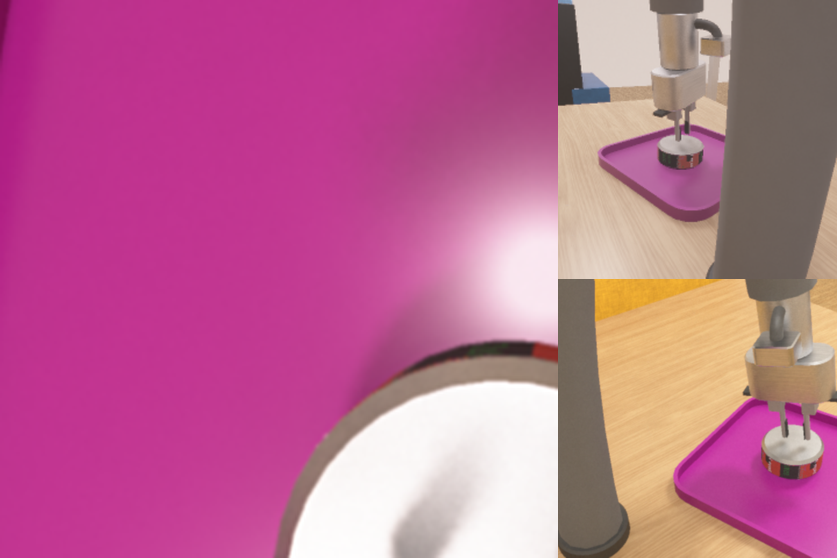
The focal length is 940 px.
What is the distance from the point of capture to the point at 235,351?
8.21 inches

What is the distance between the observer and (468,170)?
0.630ft

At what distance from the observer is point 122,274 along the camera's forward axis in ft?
0.706

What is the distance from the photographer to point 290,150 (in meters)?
0.203

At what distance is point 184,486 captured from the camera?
0.700ft

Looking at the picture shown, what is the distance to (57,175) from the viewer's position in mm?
219

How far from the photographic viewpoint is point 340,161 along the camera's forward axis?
200 mm
